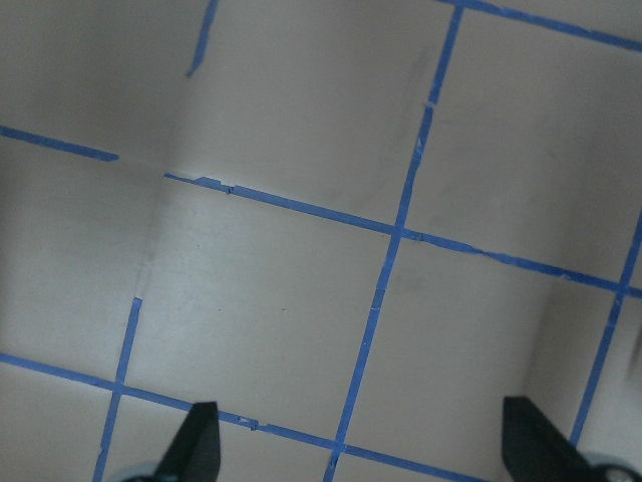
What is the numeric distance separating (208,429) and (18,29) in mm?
532

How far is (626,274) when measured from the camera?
1.557 ft

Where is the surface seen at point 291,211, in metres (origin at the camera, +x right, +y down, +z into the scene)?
(-0.033, -0.031, 0.485)

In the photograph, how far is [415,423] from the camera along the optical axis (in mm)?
493

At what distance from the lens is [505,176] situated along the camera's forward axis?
47.4 cm

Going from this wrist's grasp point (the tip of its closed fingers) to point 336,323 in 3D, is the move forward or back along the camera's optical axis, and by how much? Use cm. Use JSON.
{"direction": "forward", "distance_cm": 33.0}

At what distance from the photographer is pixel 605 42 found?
46.2cm

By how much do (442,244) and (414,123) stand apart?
0.417 feet

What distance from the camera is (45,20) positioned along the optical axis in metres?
0.48

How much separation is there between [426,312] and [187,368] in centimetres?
26.1

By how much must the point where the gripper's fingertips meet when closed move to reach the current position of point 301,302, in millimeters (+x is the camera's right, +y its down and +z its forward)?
(-35, 7, 330)

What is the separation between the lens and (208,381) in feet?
1.64

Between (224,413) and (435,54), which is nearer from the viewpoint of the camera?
(435,54)

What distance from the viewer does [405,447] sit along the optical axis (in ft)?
1.62

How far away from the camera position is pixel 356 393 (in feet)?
1.62

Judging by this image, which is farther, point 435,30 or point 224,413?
point 224,413

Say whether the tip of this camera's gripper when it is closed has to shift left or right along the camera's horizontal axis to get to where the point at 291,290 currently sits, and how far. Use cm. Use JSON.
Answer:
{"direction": "left", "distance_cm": 4.5}

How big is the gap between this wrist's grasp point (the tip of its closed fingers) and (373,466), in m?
0.39

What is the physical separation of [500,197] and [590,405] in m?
0.24

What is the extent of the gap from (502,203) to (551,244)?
66mm

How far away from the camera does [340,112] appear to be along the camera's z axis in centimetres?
47.6

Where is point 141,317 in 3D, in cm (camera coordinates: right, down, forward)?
(-19.3, 8.2, 49.8)

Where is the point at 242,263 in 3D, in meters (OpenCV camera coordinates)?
(-0.085, 0.024, 0.490)

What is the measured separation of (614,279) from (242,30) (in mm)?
457
